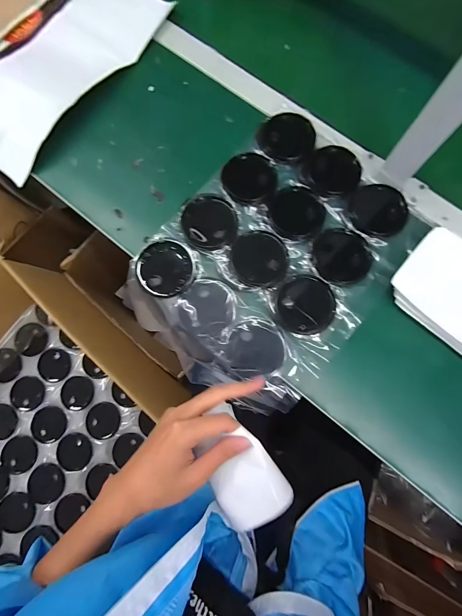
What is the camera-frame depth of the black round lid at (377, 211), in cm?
39.5
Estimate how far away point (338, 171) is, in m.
0.401
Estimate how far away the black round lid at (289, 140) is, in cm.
41.2
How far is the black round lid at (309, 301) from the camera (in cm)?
36.9
